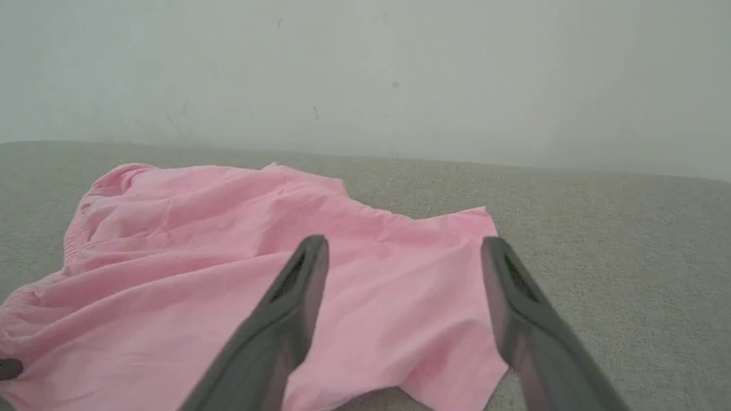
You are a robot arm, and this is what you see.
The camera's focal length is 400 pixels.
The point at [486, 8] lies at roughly 0.455 m from the camera.
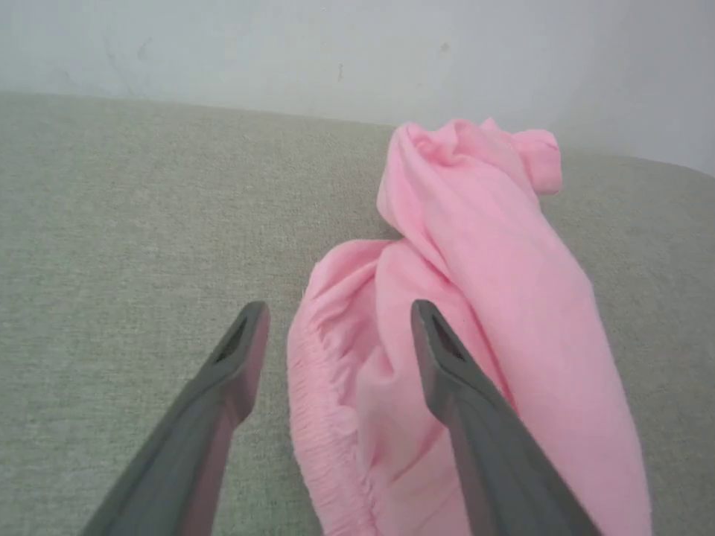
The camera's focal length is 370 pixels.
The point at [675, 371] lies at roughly 0.209 m from the camera.
